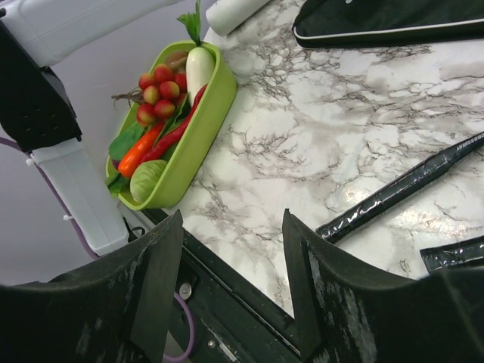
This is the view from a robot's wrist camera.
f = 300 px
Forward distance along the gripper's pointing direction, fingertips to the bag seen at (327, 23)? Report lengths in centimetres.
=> 40.7
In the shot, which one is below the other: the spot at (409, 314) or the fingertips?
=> the spot at (409, 314)
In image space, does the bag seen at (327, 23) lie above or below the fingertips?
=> above
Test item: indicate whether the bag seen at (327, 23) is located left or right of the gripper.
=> right
